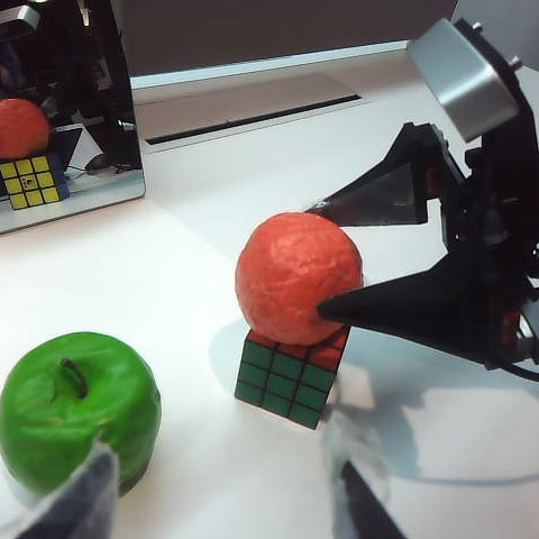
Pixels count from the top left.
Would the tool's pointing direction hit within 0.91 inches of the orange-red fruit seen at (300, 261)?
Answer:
No.
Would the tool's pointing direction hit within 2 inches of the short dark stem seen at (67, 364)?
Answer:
No.
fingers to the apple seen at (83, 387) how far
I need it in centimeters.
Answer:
17.7 centimeters.
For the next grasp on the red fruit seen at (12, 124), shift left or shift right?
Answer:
Left.
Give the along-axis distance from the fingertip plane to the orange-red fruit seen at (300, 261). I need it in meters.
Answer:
0.165 meters.
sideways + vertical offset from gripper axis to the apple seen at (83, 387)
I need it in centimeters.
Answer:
Left by 8.4 centimeters, then down by 9.3 centimeters.
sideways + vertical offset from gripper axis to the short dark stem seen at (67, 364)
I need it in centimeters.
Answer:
Left by 8.8 centimeters, then down by 7.7 centimeters.
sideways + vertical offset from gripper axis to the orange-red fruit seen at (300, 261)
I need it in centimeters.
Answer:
Right by 2.2 centimeters, then down by 4.2 centimeters.
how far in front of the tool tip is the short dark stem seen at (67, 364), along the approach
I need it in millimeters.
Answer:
125 millimeters.
